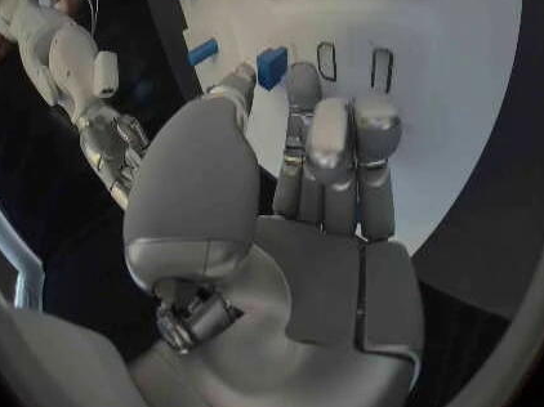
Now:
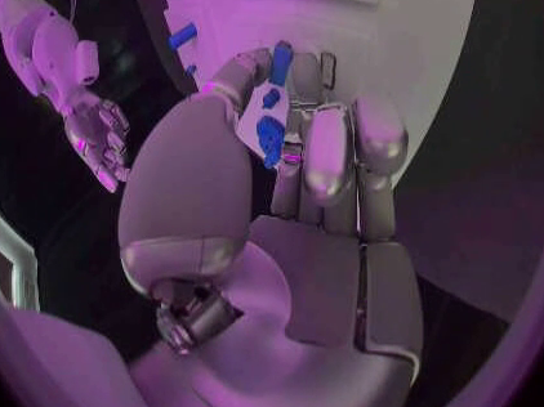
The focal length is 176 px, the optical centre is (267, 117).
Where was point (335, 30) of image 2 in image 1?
[388, 20]
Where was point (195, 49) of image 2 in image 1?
[215, 66]
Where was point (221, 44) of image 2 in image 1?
[246, 58]
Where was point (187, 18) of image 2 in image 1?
[207, 34]
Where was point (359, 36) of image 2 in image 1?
[415, 25]
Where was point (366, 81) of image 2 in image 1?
[425, 79]
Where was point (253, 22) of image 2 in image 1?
[286, 25]
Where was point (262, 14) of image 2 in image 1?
[297, 14]
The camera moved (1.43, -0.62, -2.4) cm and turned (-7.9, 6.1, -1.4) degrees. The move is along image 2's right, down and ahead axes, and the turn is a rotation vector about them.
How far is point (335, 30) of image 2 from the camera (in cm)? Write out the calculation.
Match in image 1: (388, 20)
Lens distortion: too large to triangulate
Estimated depth ≈ 9.6 cm
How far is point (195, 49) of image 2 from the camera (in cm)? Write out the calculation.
Match in image 1: (215, 66)
Lens distortion: too large to triangulate
Estimated depth ≈ 23.4 cm
